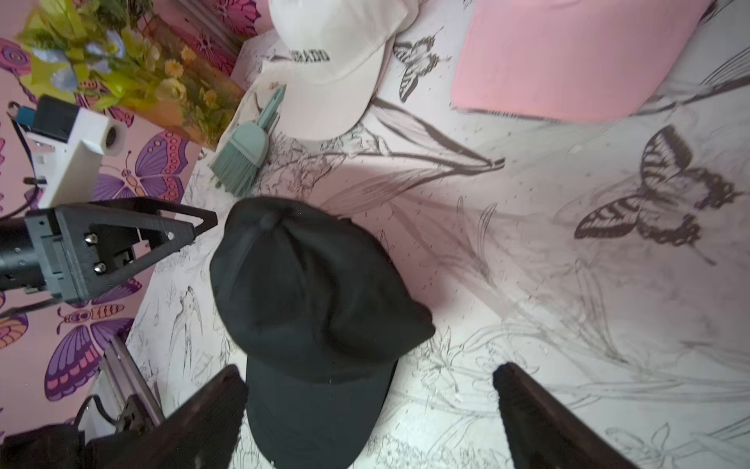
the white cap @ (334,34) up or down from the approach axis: up
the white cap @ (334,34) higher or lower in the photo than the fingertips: higher
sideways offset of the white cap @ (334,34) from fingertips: left: 4.2 centimetres
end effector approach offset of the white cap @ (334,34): 30.3 centimetres
